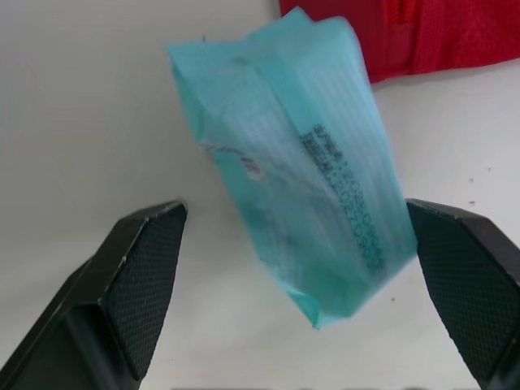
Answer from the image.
What is the longest dimension of the teal packet?
Answer:
roughly 9 centimeters
Ignore everything else; how wide is the teal packet?
Answer:
roughly 5 centimeters
Depth reading at the teal packet?
Answer:
roughly 8 centimeters
